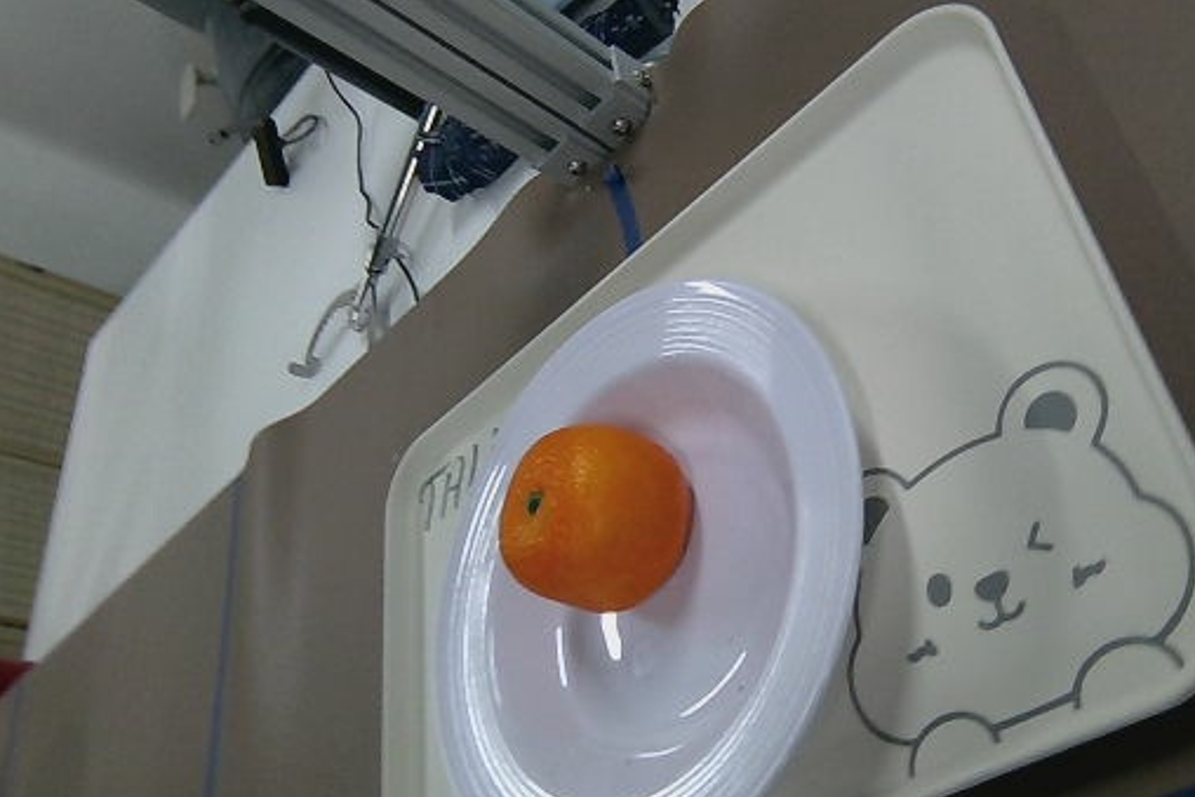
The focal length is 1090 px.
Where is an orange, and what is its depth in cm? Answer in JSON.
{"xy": [593, 527], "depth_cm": 38.5}
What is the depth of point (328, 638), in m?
0.597
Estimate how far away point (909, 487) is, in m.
0.357
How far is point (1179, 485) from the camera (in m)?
0.292
